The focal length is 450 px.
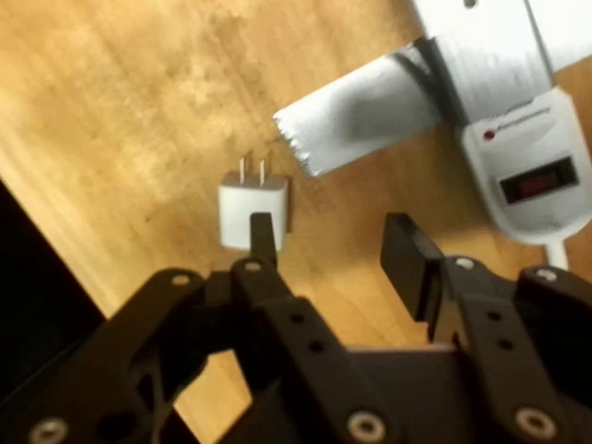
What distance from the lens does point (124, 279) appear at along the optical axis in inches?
13.83

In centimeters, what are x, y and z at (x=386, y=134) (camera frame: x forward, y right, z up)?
(27.2, 5.3, 5.1)

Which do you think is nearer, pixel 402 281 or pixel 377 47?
pixel 402 281

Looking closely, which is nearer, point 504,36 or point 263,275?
point 263,275

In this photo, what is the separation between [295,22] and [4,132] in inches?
8.79

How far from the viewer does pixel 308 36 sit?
25.5 centimetres

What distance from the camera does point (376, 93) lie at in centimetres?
26.3

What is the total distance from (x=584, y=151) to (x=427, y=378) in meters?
0.194

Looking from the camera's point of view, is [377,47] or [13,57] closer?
[377,47]

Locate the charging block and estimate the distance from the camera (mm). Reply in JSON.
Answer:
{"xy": [237, 216], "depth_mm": 281}

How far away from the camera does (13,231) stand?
1.151 ft

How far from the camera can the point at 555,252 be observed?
0.270 m

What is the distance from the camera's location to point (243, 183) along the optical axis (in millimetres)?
282

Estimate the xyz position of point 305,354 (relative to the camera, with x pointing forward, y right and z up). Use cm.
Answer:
(8.4, 0.2, -2.4)

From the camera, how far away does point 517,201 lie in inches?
9.67

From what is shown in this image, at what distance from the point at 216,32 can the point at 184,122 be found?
0.059 m

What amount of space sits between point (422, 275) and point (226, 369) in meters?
0.276

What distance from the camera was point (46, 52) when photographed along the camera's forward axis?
281 mm
